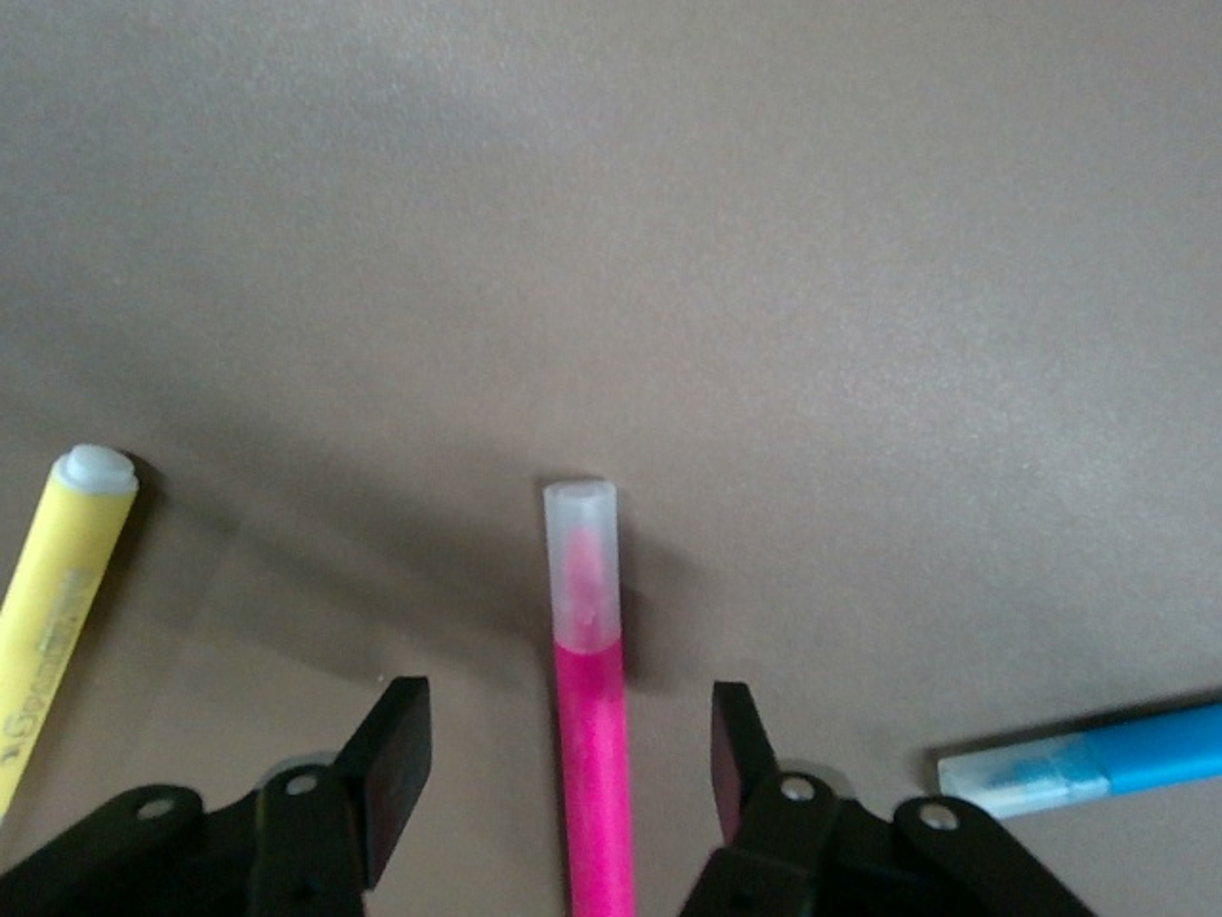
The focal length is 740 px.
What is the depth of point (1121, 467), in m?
0.167
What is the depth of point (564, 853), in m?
0.190
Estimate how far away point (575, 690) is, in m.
0.167
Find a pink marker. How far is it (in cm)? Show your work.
Position in the image: (579, 507)
Endpoints: (557, 701), (622, 698)
Apparent size = √((622 − 557)² + (701 − 698)²) = 65 px
Actual size ≈ 1.5 cm
Depth = focal length × actual size ÷ apparent size = 740 × 1.5 ÷ 65 = 17.1 cm
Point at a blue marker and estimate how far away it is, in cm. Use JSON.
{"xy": [1165, 749], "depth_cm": 17.6}
